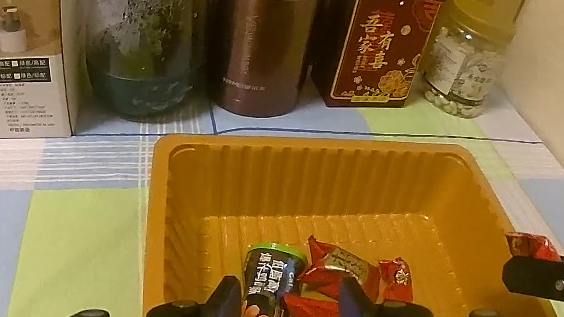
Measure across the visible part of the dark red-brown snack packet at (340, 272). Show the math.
Actual span ≈ 3.4 cm
Edge pixels: (331, 296), (349, 252)
Apparent span = √((349 - 331)² + (296 - 252)²) = 48 px
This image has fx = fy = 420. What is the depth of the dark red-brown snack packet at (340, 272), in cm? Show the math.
Depth = focal length × actual span / apparent span = 420 × 3.4 / 48 = 29.8 cm
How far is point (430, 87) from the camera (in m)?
0.53
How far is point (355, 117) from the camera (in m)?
0.47
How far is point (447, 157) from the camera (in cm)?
35.2
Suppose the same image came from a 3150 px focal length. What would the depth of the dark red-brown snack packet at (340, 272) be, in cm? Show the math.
Depth = focal length × actual span / apparent span = 3150 × 3.4 / 48 = 223.1 cm
